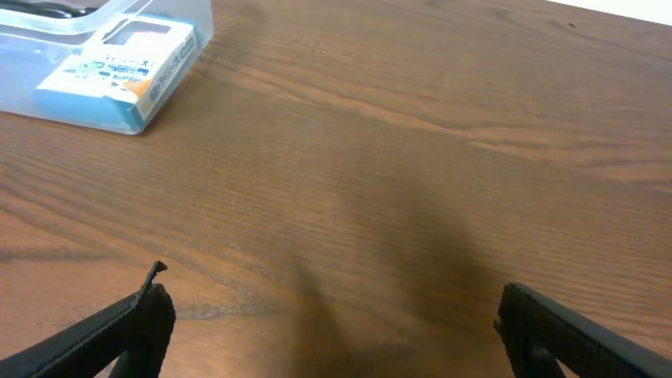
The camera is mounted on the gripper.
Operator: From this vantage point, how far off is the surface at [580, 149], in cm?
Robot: 31 centimeters
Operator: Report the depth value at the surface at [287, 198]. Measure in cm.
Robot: 25 centimeters
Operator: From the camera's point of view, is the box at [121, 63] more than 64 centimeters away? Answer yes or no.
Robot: No
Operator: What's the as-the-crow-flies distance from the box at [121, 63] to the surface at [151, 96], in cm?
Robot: 4 centimeters
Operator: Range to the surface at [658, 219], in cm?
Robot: 27 centimeters
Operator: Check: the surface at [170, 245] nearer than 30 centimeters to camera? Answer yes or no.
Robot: Yes
